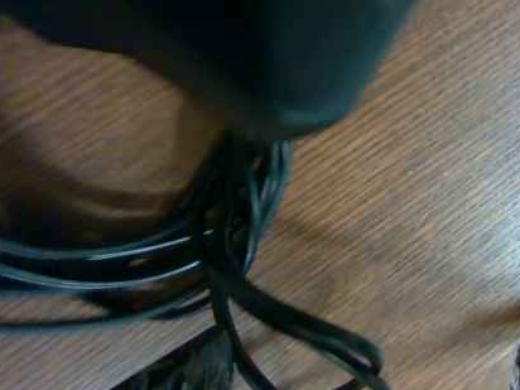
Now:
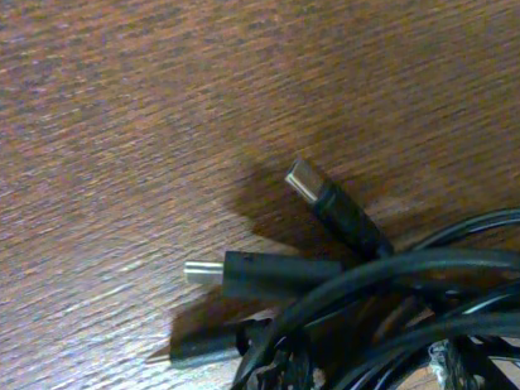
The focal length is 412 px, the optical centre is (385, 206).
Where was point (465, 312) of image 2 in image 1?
moved
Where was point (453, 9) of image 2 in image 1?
out of view
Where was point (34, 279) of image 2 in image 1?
out of view
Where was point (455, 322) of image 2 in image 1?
moved
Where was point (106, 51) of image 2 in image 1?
out of view
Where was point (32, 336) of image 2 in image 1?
out of view
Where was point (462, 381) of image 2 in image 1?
on the gripper
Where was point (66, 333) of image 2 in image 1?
out of view
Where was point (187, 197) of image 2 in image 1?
out of view
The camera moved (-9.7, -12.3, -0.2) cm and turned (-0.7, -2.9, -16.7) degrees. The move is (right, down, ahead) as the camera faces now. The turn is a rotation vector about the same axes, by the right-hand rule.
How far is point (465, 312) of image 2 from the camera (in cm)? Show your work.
Same point in image 1: it moved, so can't triangulate
Depth by eye ≈ 9.1 cm
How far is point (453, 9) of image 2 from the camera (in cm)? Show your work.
Same point in image 1: out of view, so can't triangulate
Depth by eye ≈ 8.8 cm
